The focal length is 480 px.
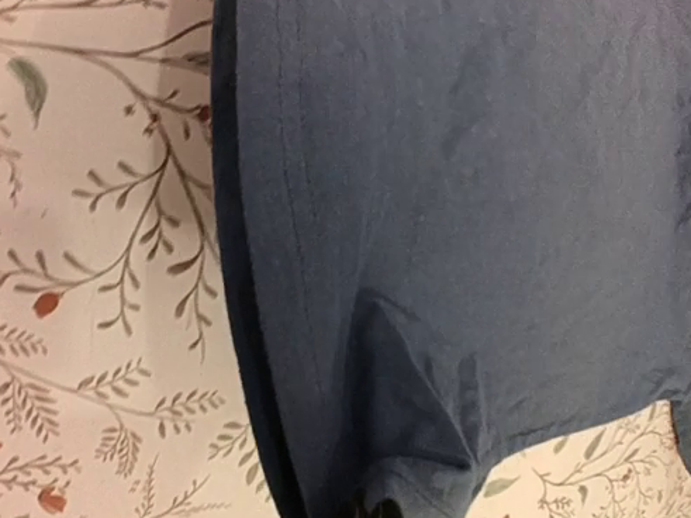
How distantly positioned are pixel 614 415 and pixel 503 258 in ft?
0.62

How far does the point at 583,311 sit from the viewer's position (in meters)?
0.27

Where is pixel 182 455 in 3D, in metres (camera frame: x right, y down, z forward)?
(-0.066, 0.078, 0.174)

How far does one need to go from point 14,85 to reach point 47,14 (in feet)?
0.09

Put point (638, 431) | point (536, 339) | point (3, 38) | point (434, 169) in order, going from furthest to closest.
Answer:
point (638, 431) > point (536, 339) > point (434, 169) > point (3, 38)

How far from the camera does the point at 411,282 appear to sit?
0.21 meters

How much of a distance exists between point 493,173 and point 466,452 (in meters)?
0.14

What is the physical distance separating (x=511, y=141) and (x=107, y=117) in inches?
7.24

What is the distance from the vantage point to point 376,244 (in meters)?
0.20

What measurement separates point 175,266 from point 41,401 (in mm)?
74

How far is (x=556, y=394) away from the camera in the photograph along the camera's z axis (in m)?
0.27

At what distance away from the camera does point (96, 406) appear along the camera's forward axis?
15.8cm

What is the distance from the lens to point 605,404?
30.5 cm

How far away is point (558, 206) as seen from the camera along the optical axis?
0.815 ft

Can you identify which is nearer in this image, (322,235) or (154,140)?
(154,140)

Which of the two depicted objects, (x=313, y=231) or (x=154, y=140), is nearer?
(x=154, y=140)

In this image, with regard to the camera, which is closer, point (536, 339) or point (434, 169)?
point (434, 169)

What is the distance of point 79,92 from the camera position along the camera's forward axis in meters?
0.15

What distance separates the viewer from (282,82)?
0.558 feet

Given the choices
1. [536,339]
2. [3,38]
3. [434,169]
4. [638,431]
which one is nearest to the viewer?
[3,38]

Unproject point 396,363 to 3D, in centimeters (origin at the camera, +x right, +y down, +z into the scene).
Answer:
(2.2, 4.6, 20.7)

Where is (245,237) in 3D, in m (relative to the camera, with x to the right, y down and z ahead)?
(-0.036, -0.008, 0.168)

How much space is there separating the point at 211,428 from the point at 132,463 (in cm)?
3.6
